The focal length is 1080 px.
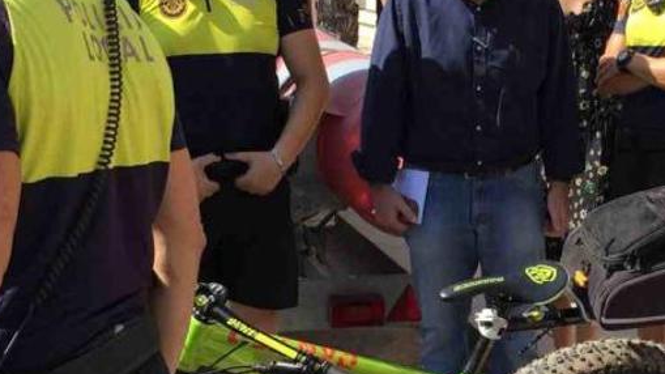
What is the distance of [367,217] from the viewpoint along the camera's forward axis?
3620 millimetres

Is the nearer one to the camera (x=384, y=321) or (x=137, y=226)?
(x=137, y=226)

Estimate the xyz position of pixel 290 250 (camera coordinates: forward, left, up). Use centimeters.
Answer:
(341, 13, -20)

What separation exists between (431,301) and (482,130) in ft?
1.83

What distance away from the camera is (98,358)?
5.32ft

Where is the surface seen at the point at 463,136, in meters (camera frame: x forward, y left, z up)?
(3.28, -0.40, 0.15)

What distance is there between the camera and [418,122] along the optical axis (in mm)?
3332

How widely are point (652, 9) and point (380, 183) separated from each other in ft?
3.74

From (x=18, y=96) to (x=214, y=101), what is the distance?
70.2 inches

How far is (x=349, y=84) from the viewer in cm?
385

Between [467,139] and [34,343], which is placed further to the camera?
[467,139]

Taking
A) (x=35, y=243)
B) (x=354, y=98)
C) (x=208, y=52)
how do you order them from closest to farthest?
1. (x=35, y=243)
2. (x=208, y=52)
3. (x=354, y=98)

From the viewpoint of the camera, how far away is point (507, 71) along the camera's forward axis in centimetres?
325

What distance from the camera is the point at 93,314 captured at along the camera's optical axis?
1.62m

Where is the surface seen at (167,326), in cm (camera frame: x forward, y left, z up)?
(181, 27, -23)

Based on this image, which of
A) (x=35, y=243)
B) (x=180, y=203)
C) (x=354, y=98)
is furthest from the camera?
(x=354, y=98)

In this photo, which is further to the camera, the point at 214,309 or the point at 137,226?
the point at 214,309

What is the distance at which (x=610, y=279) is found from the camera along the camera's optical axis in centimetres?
288

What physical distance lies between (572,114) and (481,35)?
404mm

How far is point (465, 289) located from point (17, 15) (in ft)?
5.22

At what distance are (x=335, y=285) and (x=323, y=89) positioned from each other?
2.80ft

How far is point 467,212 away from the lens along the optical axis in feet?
10.9

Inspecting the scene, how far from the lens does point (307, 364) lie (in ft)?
8.81
